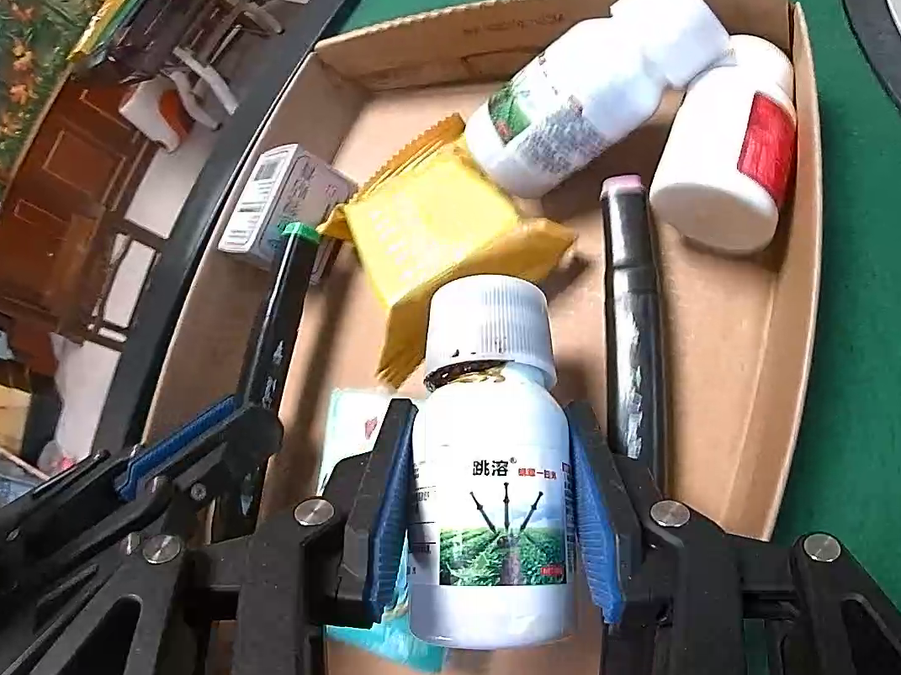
- breadth of the white capped bottle at [494, 508]: 3.0 cm
- camera depth of the black pink-tipped marker at [633, 365]: 11.6 cm
- the white capped bottle at [494, 508] distance from lens: 8.6 cm
- the black pink-tipped marker at [633, 365] distance from the white capped bottle at [494, 508]: 4.9 cm
